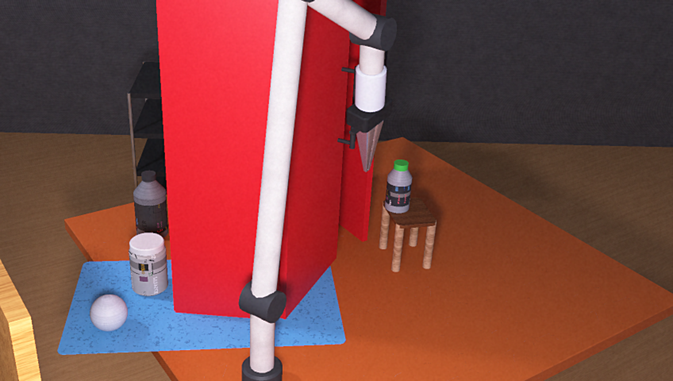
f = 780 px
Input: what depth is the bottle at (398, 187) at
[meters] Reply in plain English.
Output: 1.6 m from the camera.
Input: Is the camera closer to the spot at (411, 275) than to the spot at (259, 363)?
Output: nope
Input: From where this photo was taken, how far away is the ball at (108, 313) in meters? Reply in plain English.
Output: It's about 1.4 m away.
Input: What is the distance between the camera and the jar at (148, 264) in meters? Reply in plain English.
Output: It's roughly 1.5 m from the lens.
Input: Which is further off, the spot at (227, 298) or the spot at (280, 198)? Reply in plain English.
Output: My answer is the spot at (227, 298).
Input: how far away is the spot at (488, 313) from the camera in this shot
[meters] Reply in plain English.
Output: Close to 1.5 m.
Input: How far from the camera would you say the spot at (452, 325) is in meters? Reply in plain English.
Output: Somewhere near 1.5 m.
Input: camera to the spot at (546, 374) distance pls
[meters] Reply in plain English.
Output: 1.4 m or so.
